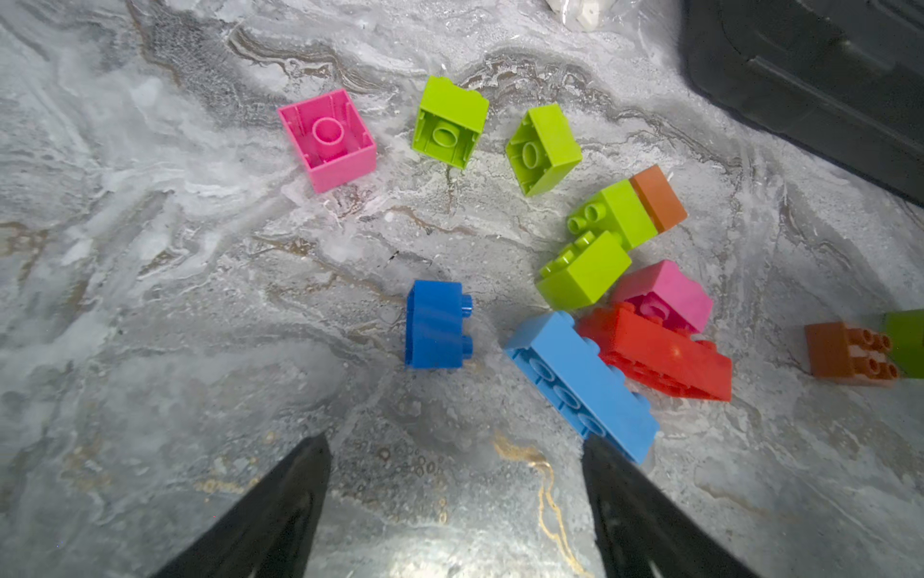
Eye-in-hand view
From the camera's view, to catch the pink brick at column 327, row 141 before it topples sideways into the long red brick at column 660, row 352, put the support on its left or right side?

Right.

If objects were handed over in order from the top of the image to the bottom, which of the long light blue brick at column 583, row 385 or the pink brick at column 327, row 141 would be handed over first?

The pink brick.

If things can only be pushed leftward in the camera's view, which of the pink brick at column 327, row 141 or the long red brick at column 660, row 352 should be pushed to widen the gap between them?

The pink brick.

